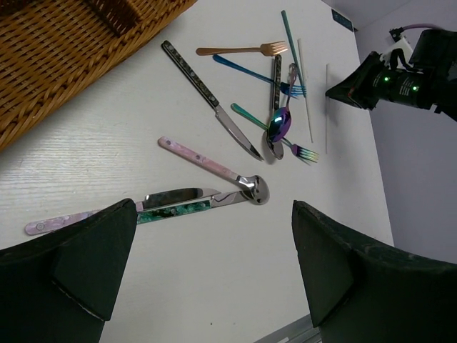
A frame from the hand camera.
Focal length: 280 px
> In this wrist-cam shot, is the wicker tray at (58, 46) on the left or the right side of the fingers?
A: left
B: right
A: left
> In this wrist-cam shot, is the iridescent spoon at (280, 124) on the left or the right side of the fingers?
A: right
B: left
A: right
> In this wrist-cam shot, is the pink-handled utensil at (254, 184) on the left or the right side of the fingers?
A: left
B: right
B: right
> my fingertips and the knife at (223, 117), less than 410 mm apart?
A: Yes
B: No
A: Yes
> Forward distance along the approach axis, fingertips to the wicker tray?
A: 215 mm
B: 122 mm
A: 215 mm
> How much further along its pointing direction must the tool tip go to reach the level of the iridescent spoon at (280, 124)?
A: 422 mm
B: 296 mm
B: 296 mm
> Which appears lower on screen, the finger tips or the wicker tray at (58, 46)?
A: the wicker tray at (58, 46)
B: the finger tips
B: the finger tips
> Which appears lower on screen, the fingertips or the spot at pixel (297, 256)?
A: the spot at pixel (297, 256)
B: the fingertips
A: the spot at pixel (297, 256)
